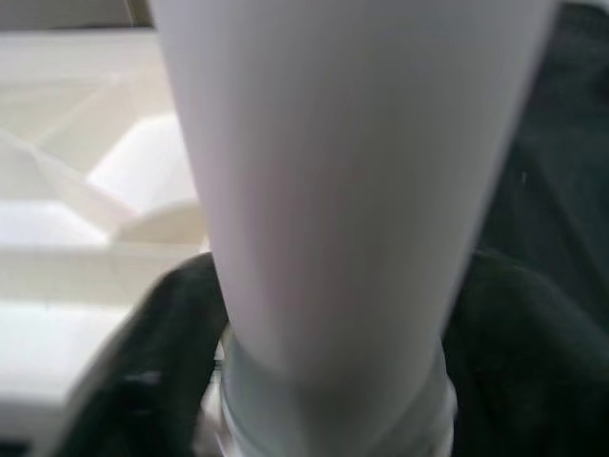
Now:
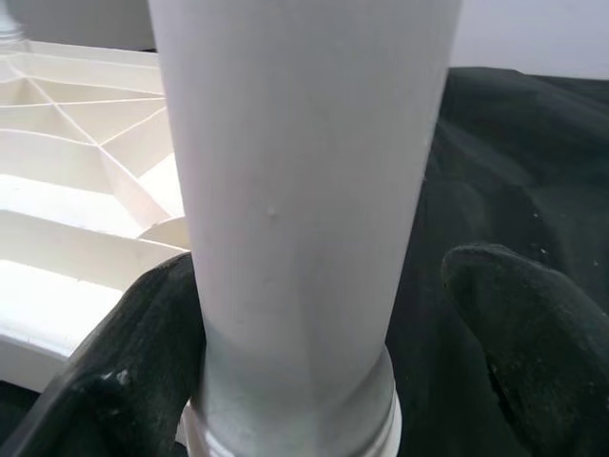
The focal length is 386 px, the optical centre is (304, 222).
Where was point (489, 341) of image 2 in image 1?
on the gripper
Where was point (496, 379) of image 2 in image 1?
on the gripper
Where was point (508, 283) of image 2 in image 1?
on the gripper
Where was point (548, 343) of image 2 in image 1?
on the gripper
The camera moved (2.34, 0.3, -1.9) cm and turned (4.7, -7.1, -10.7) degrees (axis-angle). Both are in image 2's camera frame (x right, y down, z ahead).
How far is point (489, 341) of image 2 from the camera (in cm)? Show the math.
Same point in image 1: it moves with the camera, so can't triangulate
Depth ≈ 7.7 cm
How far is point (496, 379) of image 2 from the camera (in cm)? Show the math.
Same point in image 1: it moves with the camera, so can't triangulate
Depth ≈ 7.3 cm
